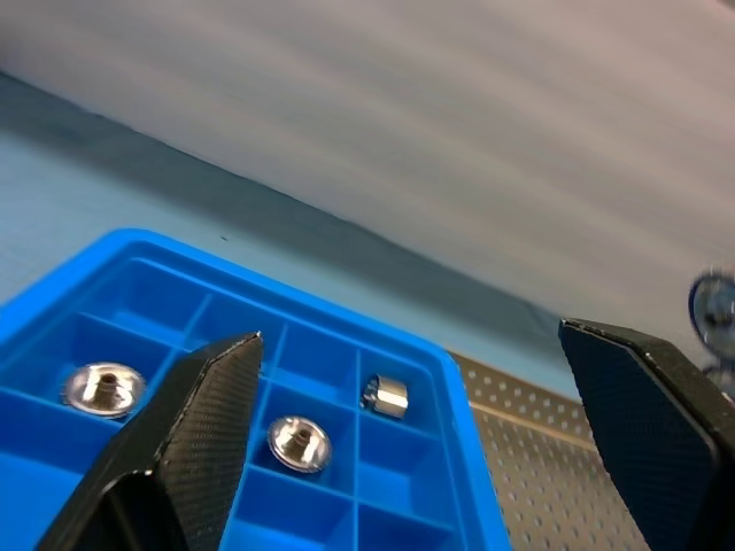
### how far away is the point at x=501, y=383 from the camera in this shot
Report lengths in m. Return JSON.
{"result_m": 0.400}

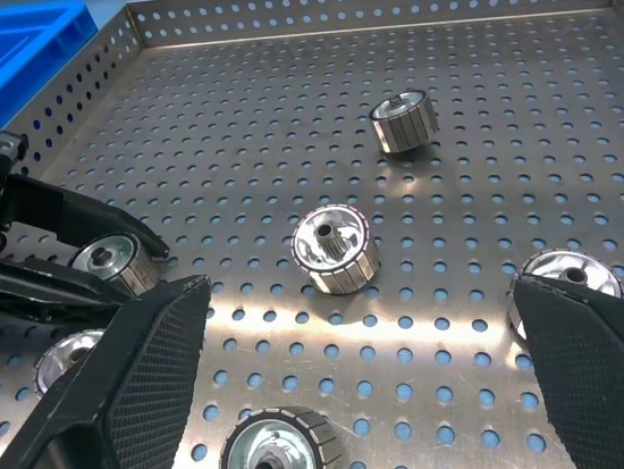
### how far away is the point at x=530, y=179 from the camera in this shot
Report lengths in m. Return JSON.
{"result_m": 0.254}

